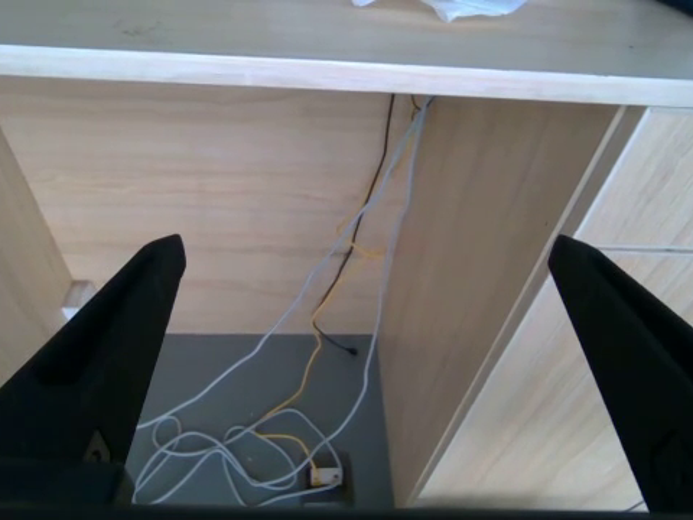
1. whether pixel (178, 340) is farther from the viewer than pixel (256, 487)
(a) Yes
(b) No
(a)
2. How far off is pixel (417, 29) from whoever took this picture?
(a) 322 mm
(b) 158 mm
(a)
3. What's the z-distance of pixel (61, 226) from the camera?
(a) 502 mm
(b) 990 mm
(b)
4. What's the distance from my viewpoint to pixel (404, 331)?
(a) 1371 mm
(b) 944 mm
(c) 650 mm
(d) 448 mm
(b)
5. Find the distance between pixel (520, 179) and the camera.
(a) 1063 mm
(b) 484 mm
(b)
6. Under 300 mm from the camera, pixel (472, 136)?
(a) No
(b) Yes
(a)
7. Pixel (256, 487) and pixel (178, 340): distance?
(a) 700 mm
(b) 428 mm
(b)
